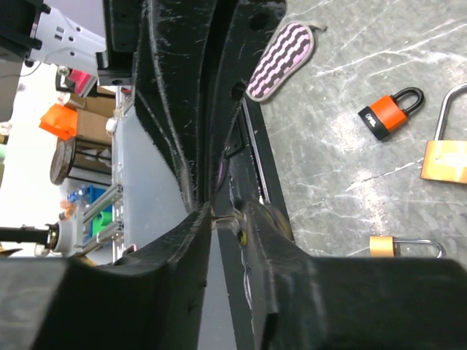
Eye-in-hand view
- distance from the brass padlock at (445, 162) to the orange padlock at (383, 117) (centimeters): 8.8
- true width of the orange padlock at (383, 117) (centimeters): 4.1
